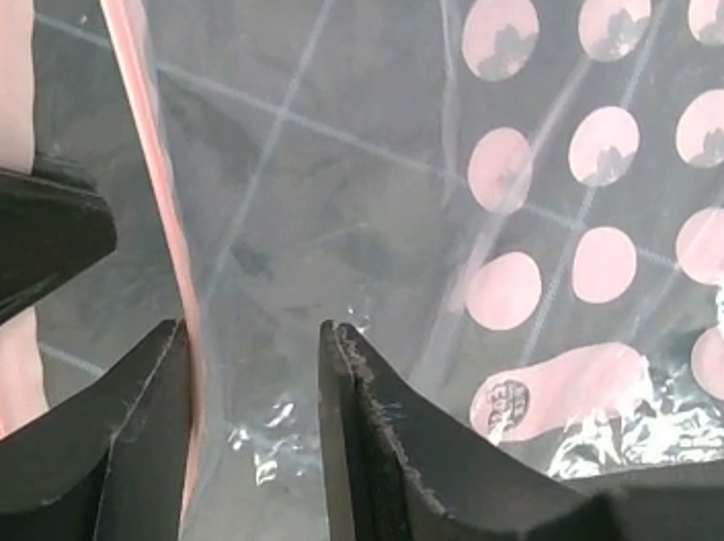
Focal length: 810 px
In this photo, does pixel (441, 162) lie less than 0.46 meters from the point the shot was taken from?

yes

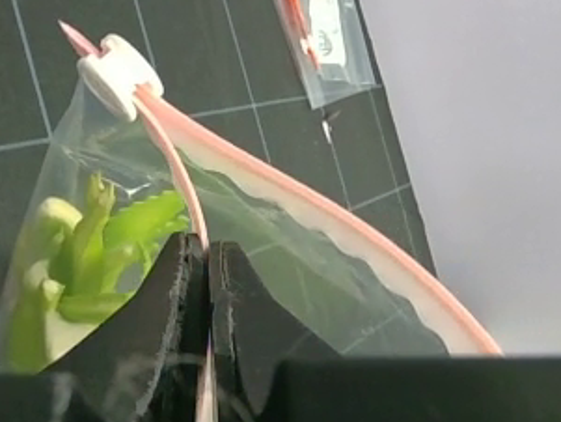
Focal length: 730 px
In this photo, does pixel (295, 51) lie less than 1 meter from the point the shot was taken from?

yes

